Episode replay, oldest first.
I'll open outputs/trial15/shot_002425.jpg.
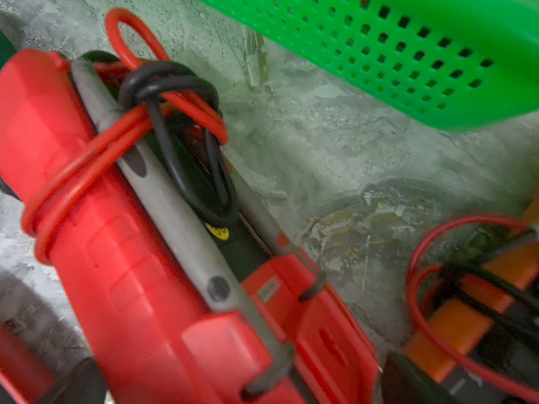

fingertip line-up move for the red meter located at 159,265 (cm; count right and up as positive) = (-2, 4)
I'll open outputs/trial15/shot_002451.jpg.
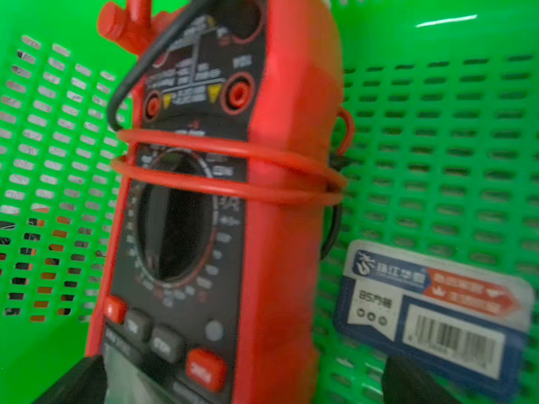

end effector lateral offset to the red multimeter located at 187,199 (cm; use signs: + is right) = -2
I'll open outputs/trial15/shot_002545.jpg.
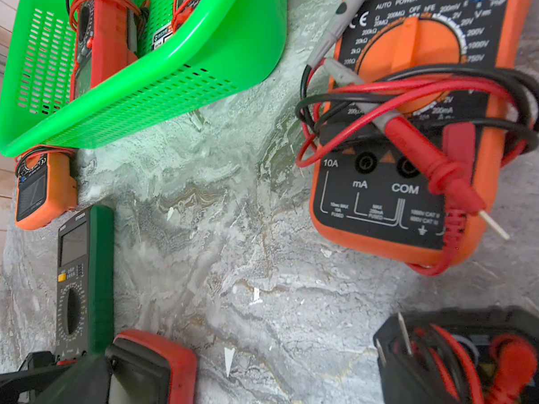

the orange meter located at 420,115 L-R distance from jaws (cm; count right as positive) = 8
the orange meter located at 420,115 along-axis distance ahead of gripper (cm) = 7
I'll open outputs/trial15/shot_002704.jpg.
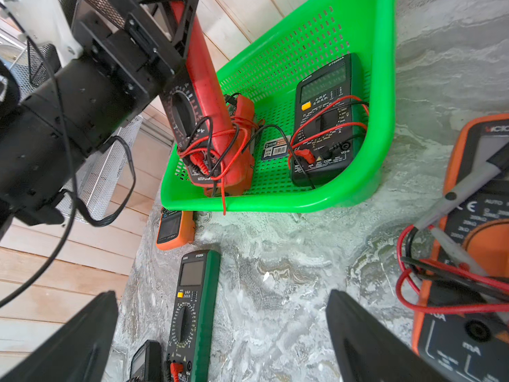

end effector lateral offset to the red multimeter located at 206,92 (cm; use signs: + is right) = -2
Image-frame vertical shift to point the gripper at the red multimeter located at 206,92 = up
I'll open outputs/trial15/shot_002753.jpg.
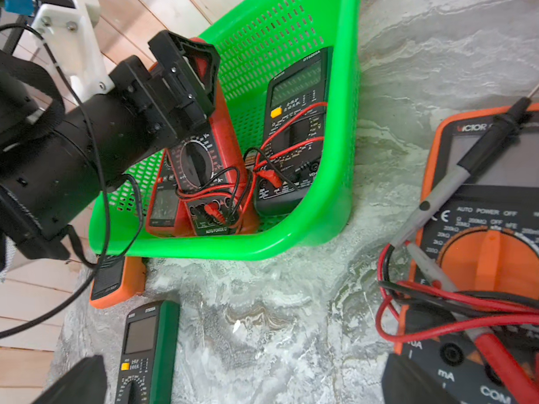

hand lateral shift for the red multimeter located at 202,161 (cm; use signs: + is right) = -5
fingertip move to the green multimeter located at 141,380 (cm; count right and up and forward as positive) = (-12, -23, 16)
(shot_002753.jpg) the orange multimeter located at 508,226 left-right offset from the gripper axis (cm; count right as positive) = 14
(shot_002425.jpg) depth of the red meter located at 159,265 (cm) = 8
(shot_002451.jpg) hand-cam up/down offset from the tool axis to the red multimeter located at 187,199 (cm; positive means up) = 5
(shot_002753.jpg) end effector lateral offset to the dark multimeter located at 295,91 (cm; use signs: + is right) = 5
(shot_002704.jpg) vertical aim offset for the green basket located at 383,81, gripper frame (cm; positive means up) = 7
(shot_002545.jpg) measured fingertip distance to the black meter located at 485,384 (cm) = 9
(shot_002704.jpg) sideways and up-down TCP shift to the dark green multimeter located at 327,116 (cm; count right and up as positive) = (12, 3)
